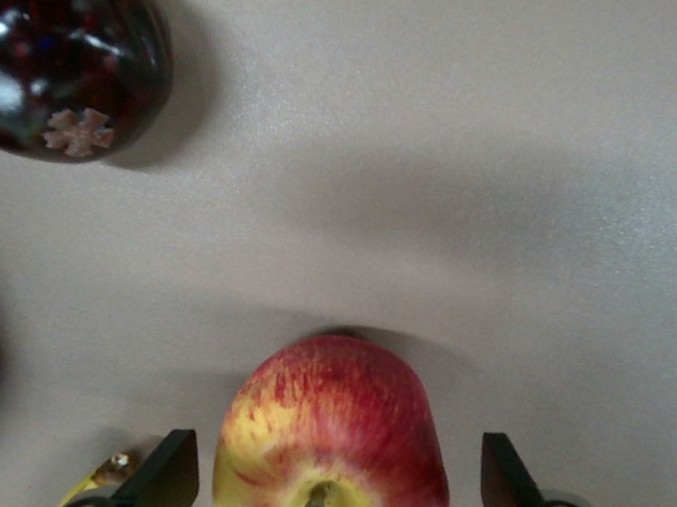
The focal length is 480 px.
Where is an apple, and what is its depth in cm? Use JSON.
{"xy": [331, 481], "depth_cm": 12.7}
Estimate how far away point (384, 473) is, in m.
0.12
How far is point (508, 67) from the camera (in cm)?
16.2
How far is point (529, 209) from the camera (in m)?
0.17
